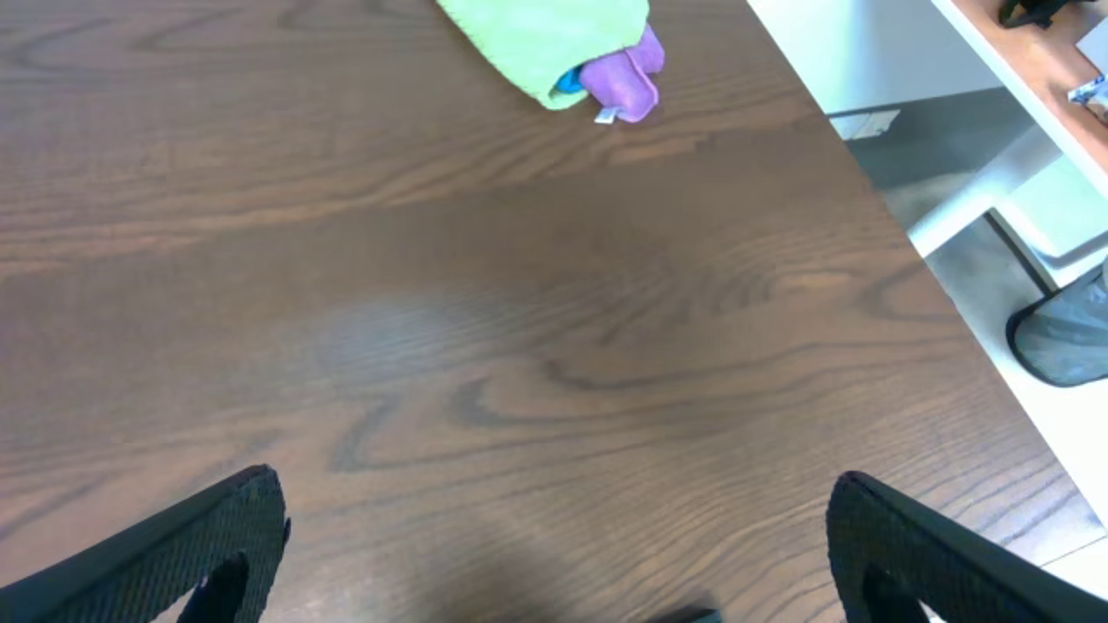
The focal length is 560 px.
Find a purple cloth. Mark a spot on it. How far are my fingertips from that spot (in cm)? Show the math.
Where the fingertips would meet: at (547, 515), depth ≈ 9.5 cm
Purple cloth: at (617, 83), depth ≈ 56.4 cm
Ahead = object depth − fingertip depth = 56.4 − 9.5 = 46.9 cm
Right of the fingertips ≈ 6.9 cm
Down from the fingertips ≈ -26.1 cm
Total distance = √(ahead² + right² + down²) = √(46.9² + 6.9² + (-26.1)²) = 54.1 cm
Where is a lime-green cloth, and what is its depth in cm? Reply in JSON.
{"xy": [537, 37], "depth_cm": 55.8}
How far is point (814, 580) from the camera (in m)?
0.41
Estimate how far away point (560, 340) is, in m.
0.47
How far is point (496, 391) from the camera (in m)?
0.45
